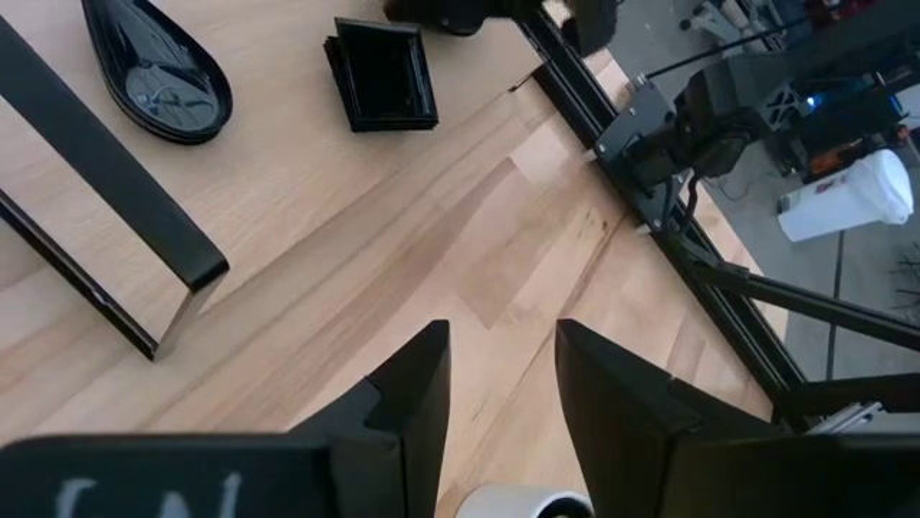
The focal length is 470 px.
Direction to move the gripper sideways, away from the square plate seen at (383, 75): right.
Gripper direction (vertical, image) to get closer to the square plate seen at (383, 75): up.
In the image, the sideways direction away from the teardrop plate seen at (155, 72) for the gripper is right.
